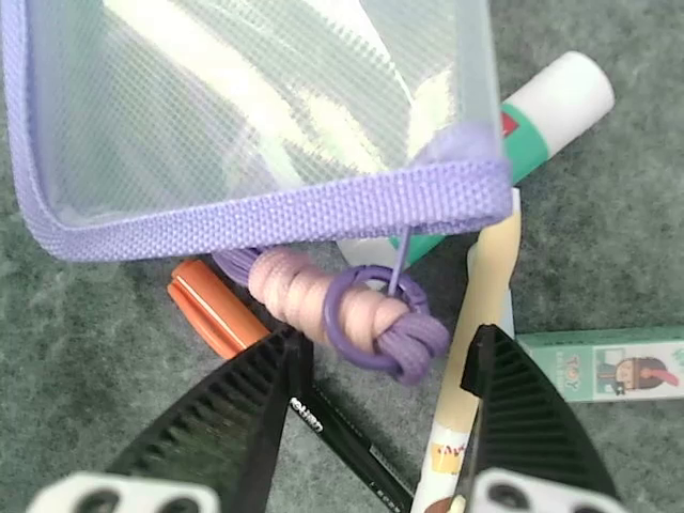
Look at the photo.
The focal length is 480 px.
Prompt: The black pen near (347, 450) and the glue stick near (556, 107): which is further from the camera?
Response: The black pen

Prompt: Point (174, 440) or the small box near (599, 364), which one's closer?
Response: Point (174, 440)

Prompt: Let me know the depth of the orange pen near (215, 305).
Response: About 0.142m

